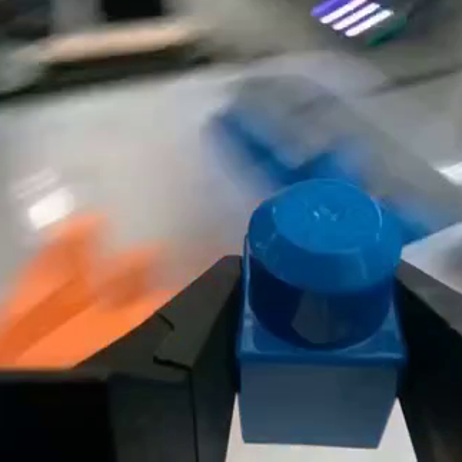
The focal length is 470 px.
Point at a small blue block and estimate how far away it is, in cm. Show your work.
Position in the image: (319, 348)
Edge pixels: (242, 313), (396, 313)
Apparent span = 396 - 242 = 154 px
True span ≈ 2.9 cm
Depth = focal length × true span / apparent span = 470 × 2.9 / 154 = 8.9 cm
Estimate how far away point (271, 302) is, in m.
0.082
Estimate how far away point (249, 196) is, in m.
0.528
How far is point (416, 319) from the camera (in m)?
0.081
